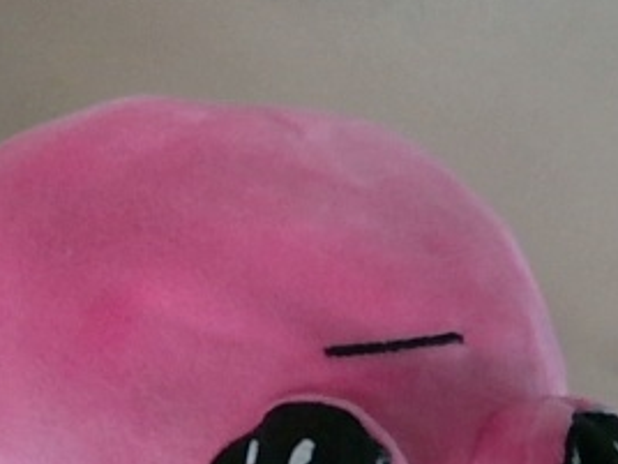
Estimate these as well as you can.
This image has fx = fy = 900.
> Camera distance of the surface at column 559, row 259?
741 mm
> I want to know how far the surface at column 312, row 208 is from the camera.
197 mm
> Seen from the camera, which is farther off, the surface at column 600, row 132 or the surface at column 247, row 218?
the surface at column 600, row 132
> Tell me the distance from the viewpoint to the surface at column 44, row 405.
191 mm
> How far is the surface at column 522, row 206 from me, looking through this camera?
703 mm
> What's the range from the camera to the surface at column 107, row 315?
194 mm
